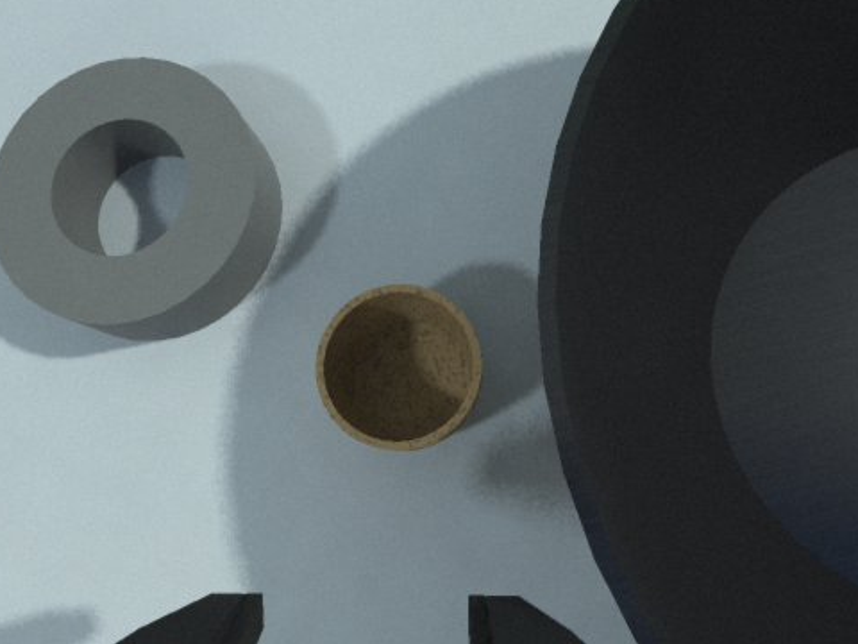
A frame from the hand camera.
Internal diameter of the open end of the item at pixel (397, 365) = 29mm
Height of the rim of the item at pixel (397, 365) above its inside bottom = 21mm
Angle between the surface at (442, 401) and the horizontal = 0°
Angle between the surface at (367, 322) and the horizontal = 85°
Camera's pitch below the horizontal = 76°
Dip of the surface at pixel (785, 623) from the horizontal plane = 54°
